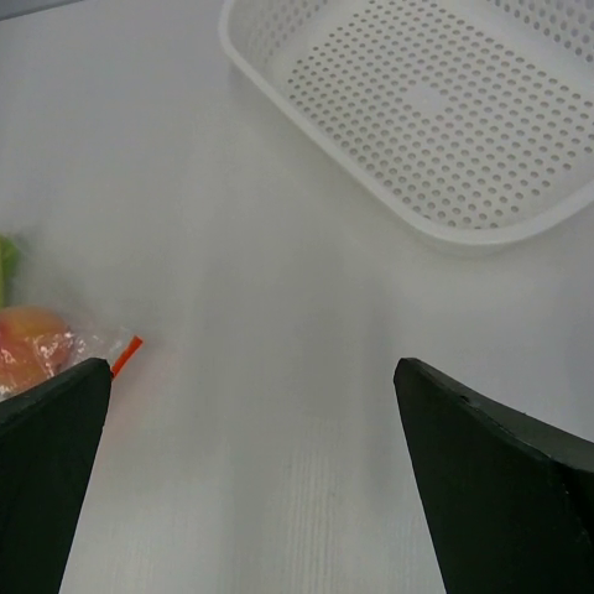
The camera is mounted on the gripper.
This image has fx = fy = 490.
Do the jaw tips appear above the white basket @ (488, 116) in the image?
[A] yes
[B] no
B
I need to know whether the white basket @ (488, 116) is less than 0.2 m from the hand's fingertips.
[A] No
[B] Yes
A
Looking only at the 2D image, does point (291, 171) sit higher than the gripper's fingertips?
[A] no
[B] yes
B
